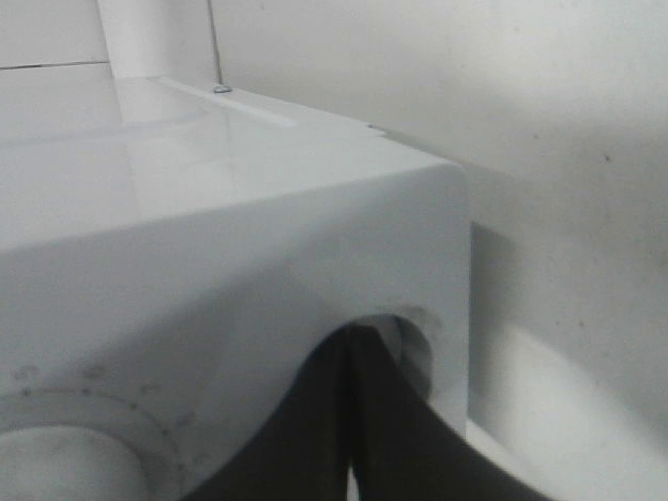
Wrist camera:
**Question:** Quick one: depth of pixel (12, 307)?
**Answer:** Approx. 7.7 centimetres.

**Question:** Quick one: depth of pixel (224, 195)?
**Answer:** Approx. 9.5 centimetres.

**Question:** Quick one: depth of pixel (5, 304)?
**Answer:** Approx. 7.7 centimetres.

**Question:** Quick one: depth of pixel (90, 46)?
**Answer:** Approx. 73.2 centimetres.

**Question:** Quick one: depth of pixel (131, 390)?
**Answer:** Approx. 8.7 centimetres.

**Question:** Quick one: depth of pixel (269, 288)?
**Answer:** Approx. 9.4 centimetres.

